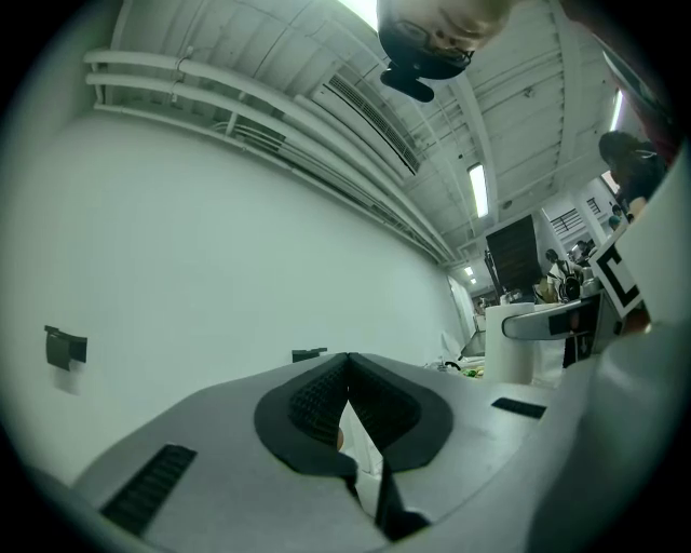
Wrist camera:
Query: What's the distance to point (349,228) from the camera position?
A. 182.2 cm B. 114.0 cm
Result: A.
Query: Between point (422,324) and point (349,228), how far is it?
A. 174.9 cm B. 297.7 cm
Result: A.
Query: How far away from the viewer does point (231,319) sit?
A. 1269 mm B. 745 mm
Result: B.
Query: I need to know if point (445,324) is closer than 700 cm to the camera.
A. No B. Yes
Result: B.
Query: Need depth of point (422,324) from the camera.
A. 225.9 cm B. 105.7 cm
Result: A.
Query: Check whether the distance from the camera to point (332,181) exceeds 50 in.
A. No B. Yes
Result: B.
